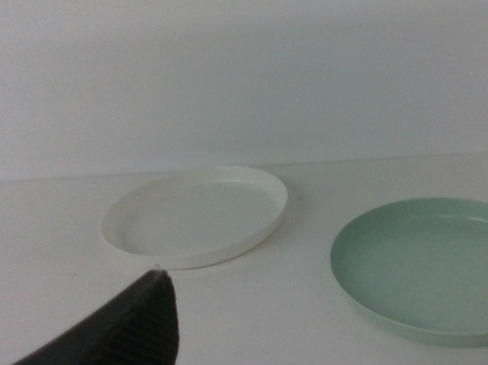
- distance from camera to the mint bowl at 451,263? Give it in meters. Tell me briefly.
- Somewhere near 0.431 m.
- so is the mint bowl at 451,263 left of the tool tip or what
True or false?
- false
- Forward distance along the tool axis, fingertips to the white bowl at 197,215? Give it in meters. Tell me briefly.
- 0.396 m or so.
- Should the hand be moved left or right to match up with the white bowl at 197,215? Tell me briefly.
- Left, that's it.
